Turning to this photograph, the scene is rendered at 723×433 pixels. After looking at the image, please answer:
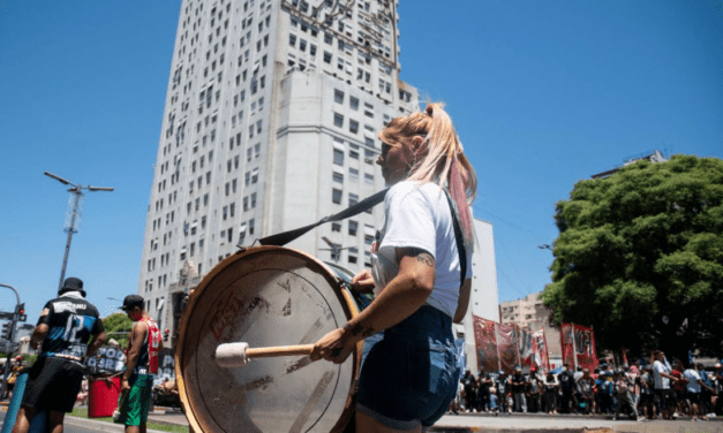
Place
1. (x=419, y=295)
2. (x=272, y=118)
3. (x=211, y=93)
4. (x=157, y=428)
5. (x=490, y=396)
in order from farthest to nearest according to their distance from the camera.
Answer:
1. (x=211, y=93)
2. (x=272, y=118)
3. (x=490, y=396)
4. (x=157, y=428)
5. (x=419, y=295)

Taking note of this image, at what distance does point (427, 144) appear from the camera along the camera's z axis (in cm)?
199

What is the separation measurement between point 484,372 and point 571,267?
1130cm

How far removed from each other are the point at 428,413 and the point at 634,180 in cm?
3055

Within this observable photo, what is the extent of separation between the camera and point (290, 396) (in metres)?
1.97

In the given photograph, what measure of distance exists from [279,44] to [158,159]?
22.3 metres

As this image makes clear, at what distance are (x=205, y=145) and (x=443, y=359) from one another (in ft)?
177

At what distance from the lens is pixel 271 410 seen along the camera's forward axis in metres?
1.97

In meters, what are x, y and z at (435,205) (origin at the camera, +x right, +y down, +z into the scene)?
(0.26, -0.04, 1.78)

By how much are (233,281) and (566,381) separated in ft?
58.9

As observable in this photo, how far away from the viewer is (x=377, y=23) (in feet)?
191

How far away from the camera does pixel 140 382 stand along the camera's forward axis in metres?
4.94

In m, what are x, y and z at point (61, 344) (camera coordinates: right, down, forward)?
(-2.71, 1.16, 4.55)

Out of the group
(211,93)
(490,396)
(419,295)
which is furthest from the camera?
(211,93)

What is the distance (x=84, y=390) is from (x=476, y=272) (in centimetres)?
4741

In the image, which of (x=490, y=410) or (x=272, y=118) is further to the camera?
(x=272, y=118)

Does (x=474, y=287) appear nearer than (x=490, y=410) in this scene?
No

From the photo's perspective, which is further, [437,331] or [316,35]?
[316,35]

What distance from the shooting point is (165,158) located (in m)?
58.6

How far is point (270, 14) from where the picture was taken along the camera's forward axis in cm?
4997

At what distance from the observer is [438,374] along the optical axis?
1684mm

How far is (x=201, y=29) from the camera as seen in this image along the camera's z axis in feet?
198

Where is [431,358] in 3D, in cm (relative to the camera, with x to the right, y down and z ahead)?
(23, 47, 167)
